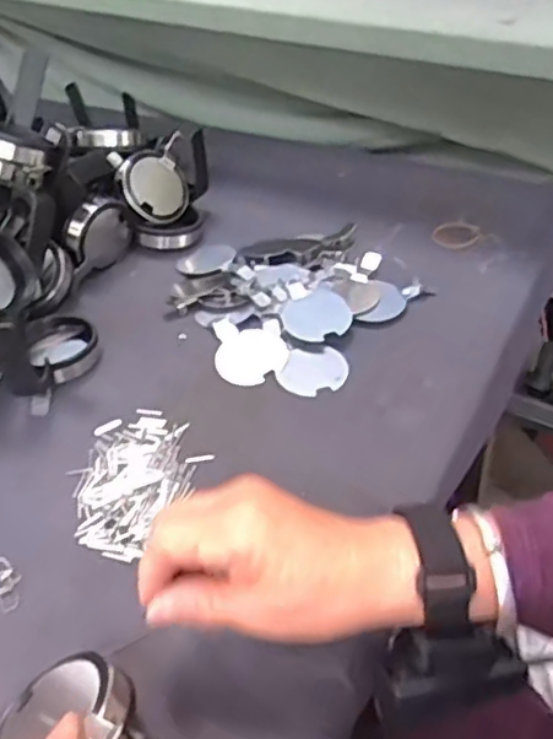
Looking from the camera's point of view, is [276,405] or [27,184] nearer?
[276,405]

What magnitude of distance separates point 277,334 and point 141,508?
0.190 m

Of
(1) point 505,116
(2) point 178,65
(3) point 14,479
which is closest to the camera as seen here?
(3) point 14,479

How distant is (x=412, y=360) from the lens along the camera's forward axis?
1.854ft

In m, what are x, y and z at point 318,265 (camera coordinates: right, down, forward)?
(0.037, -0.092, 0.650)

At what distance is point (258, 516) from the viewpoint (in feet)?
1.062

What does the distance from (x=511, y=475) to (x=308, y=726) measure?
793mm

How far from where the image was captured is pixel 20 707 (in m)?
0.355

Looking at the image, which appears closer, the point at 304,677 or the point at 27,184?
the point at 304,677

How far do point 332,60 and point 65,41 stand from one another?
0.464 metres

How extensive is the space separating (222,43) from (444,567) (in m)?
0.620

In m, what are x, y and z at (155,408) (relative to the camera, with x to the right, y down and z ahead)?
(-0.090, 0.029, 0.540)

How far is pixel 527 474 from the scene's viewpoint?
1.088 meters

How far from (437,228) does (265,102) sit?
328mm

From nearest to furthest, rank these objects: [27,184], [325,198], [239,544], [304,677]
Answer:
[239,544] < [304,677] < [27,184] < [325,198]

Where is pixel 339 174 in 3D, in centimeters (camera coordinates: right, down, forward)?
(6.8, -21.1, 79.1)

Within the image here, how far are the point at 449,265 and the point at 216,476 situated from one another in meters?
0.309

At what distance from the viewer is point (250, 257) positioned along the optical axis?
66.2 cm

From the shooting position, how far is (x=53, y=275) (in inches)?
24.42

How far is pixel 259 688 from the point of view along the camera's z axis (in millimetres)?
386

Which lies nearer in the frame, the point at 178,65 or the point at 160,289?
the point at 160,289

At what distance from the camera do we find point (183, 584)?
33.4cm

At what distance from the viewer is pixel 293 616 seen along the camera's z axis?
32.5 cm
